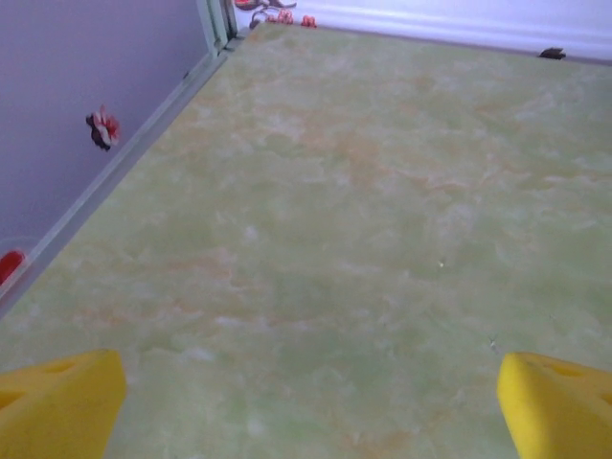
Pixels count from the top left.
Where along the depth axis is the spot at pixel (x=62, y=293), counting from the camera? About 0.259 metres
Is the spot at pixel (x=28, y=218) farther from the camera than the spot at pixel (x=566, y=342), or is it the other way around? The spot at pixel (x=28, y=218)
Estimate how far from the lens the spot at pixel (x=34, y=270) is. About 0.311 metres
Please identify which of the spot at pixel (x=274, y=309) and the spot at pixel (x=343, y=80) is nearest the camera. The spot at pixel (x=274, y=309)
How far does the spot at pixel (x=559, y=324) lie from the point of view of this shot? About 0.230 metres
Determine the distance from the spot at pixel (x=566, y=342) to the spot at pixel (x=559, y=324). About 0.011 metres
